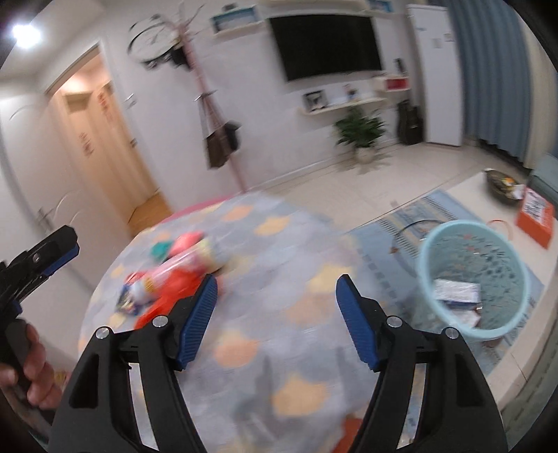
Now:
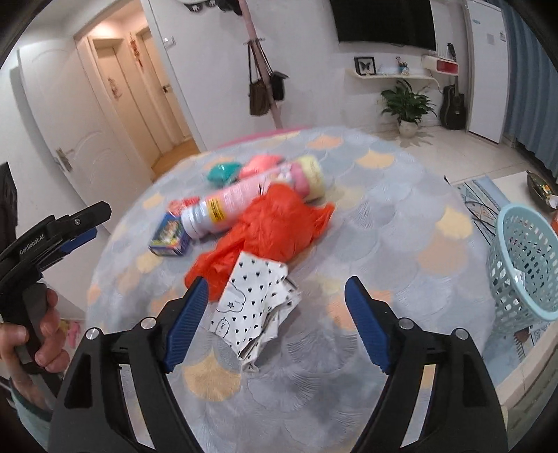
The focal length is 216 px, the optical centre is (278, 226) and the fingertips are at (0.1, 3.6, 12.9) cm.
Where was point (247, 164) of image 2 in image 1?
[175, 243]
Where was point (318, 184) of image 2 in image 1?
[214, 260]
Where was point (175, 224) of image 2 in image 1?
[130, 293]
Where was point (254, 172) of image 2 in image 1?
[180, 250]
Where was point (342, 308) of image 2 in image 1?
[225, 352]
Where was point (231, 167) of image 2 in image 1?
[165, 245]
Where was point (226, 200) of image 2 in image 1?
[154, 279]
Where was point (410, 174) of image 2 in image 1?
[298, 236]
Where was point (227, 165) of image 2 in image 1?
[163, 243]
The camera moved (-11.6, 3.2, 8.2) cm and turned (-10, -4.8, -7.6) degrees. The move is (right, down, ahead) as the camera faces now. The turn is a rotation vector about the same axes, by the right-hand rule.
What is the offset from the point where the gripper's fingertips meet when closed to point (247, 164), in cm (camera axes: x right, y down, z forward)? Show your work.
Same point in image 1: (175, 243)
Lens distortion: too large to triangulate
Depth ≈ 30.7 cm
Right of the camera ≈ -4.7 cm
Down from the camera ≈ -9.1 cm
Offset = (right, down, depth) − fingertips = (-4.7, -9.1, 30.7) − (0.1, 3.6, 12.9) = (-4.8, -12.7, 17.8) cm
Between the fingers? no
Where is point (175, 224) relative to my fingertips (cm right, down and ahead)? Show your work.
Same point in image 1: (130, 293)
Lens distortion: too large to triangulate
Depth ≈ 26.3 cm
Right of the camera ≈ -13.7 cm
Down from the camera ≈ -0.2 cm
Offset = (right, down, depth) − fingertips = (-13.7, -0.2, 26.3) − (0.1, 3.6, 12.9) = (-13.8, -3.8, 13.4) cm
Between the fingers? no
